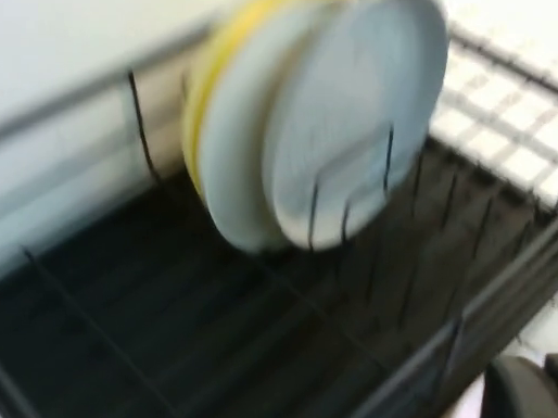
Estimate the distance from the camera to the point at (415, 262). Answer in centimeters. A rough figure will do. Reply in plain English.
It's about 52 centimetres away.

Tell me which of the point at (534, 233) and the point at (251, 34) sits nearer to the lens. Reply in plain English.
Going with the point at (251, 34).

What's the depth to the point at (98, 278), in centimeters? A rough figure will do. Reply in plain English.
I'd say 50 centimetres.

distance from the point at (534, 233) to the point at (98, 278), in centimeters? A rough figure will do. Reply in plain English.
Somewhere around 35 centimetres.

